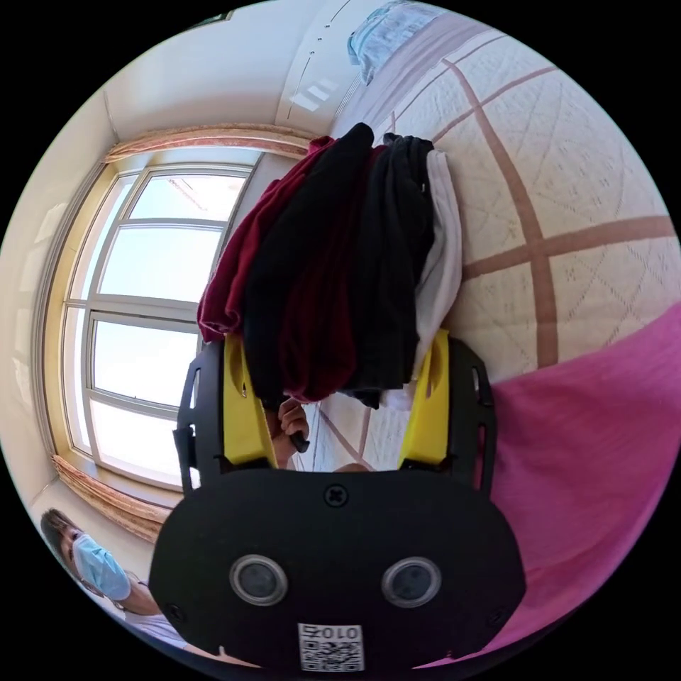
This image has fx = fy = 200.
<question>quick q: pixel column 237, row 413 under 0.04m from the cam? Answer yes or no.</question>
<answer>No.</answer>
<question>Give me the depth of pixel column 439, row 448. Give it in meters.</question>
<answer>0.060m.</answer>
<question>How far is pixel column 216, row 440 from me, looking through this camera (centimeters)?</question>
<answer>6.0cm.</answer>
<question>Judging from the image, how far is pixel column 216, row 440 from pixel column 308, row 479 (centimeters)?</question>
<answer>3.9cm.</answer>
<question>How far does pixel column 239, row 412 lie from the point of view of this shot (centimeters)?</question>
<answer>6.9cm.</answer>
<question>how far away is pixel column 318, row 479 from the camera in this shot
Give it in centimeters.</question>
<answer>4.7cm.</answer>
